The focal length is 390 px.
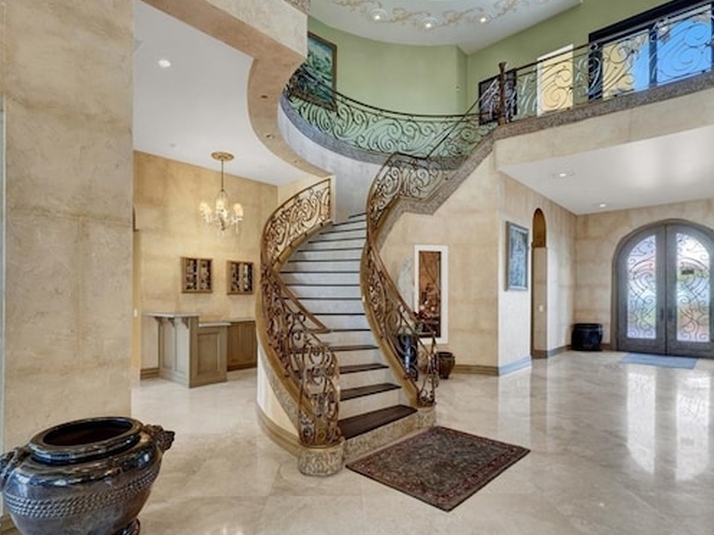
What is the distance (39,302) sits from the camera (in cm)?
224

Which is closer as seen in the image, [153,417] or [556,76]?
[153,417]

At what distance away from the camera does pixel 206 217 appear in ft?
21.6

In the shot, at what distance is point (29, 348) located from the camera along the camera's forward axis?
7.20ft

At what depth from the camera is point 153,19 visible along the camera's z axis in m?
3.37

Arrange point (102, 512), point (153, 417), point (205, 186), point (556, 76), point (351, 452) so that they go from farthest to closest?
1. point (556, 76)
2. point (205, 186)
3. point (153, 417)
4. point (351, 452)
5. point (102, 512)

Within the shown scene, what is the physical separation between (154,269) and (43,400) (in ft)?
15.5

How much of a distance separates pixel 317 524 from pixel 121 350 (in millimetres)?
1679

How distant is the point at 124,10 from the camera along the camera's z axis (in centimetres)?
261

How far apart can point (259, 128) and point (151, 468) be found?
4.49 meters

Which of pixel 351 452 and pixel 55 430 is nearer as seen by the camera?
pixel 55 430

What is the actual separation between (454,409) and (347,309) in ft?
5.95

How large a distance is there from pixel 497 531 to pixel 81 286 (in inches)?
116

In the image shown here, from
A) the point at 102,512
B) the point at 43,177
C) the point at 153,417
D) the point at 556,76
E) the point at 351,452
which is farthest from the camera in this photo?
the point at 556,76

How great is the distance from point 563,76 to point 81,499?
10.9 m

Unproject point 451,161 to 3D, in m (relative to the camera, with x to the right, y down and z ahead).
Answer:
(1.90, -2.14, 8.00)

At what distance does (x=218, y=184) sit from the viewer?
7.47 metres

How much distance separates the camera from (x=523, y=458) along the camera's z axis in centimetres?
338

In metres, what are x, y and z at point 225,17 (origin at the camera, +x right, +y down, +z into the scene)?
(-1.13, -2.13, 3.32)

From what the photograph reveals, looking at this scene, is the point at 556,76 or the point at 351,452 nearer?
the point at 351,452

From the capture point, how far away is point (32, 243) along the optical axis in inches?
87.6

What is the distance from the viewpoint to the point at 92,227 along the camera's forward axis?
2436mm

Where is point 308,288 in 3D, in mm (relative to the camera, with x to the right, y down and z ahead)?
(-724, 313, 5767)
